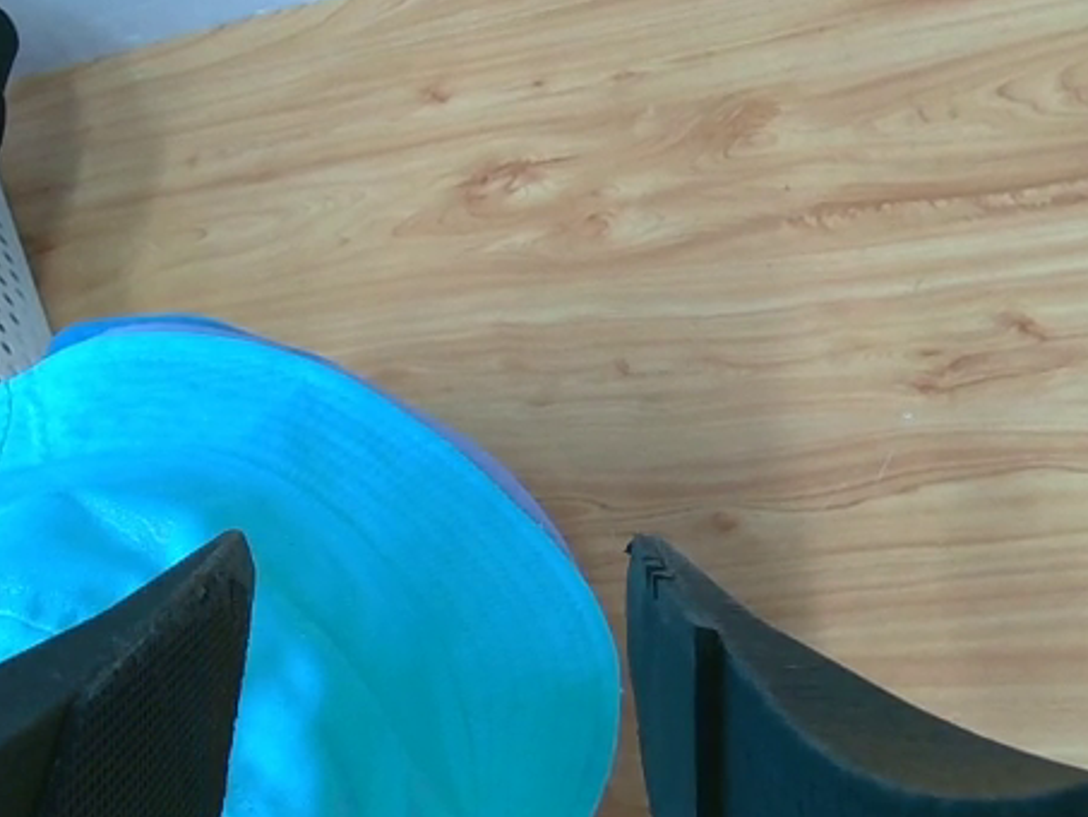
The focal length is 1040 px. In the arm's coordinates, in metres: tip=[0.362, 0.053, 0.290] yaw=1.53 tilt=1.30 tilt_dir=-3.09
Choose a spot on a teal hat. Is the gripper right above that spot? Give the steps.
Teal hat: pixel (431, 666)
Going straight down, the gripper lands at: (699, 762)
Gap right in the image ≈ -0.039 m
Gap up in the image ≈ 0.005 m
Image right, in the arm's axes = (cos(yaw), sin(yaw)) = (cos(1.53), sin(1.53)) = (0.041, 0.999)
Image up, in the arm's axes = (-sin(yaw), cos(yaw)) = (-0.999, 0.041)
Move = gap right × image right + gap up × image up = -0.039 × (0.041, 0.999) + 0.005 × (-0.999, 0.041) = (-0.007, -0.039) m
Goal = tip + move = (0.362, 0.053) + (-0.007, -0.039) = (0.355, 0.014) m
Length of the move = √((-0.007)² + (-0.039)²) = 0.040 m
Lined up (within 0.02 m)? 0.040 ≥ 0.02, so no
